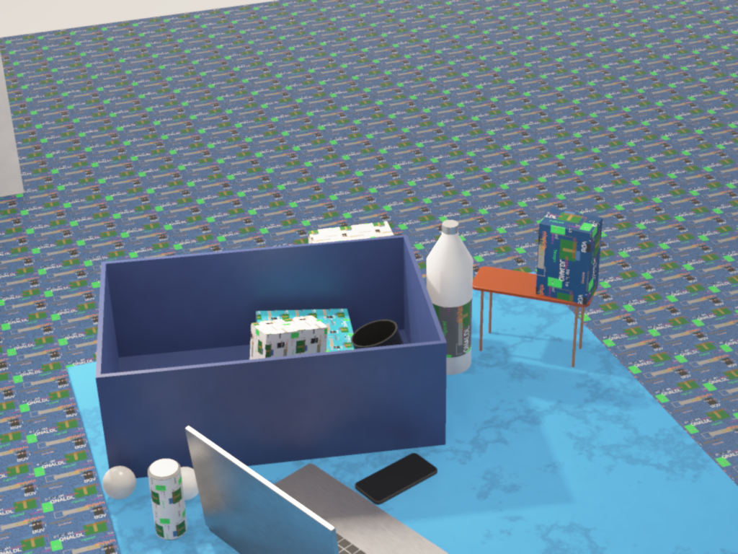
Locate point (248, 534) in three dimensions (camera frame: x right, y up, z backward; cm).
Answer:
(-19.1, -40.9, -210.7)

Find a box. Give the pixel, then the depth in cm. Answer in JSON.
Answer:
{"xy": [287, 337], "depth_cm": 240.6}

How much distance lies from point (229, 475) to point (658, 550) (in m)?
0.706

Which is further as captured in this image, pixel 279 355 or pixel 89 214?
pixel 89 214

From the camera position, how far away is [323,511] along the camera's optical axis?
2.237 meters

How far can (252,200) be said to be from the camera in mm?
4991

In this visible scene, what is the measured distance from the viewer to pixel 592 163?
520.6 centimetres

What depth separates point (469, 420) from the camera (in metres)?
2.470

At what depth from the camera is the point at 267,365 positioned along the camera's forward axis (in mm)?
2266

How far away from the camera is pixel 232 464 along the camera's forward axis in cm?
203.0

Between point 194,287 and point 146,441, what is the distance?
411 mm

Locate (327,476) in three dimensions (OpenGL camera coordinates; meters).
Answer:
(-0.072, -0.348, -2.319)

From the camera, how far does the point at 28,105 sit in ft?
19.129

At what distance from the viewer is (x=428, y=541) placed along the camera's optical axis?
2.168 metres

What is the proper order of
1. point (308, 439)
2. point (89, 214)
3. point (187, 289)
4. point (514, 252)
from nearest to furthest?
point (308, 439) < point (187, 289) < point (514, 252) < point (89, 214)

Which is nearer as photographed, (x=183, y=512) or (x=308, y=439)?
(x=183, y=512)

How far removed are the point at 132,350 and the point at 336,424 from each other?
53.9 centimetres

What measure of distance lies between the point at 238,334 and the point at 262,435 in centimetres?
39.3

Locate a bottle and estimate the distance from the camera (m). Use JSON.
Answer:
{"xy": [452, 294], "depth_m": 2.510}
